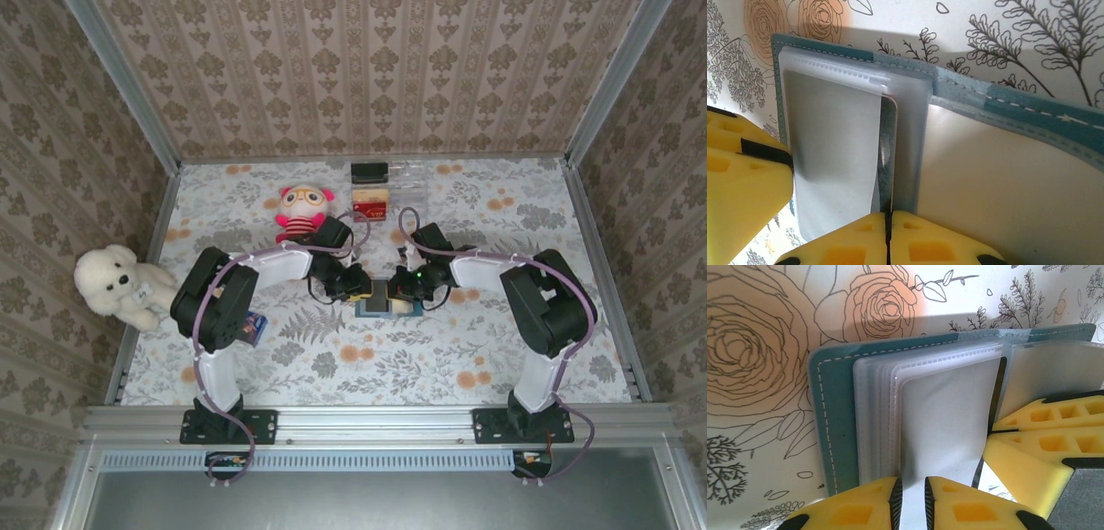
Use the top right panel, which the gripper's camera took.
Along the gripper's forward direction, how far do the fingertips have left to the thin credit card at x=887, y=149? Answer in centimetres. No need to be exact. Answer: about 1 centimetre
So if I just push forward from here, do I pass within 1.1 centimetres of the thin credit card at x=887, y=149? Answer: no
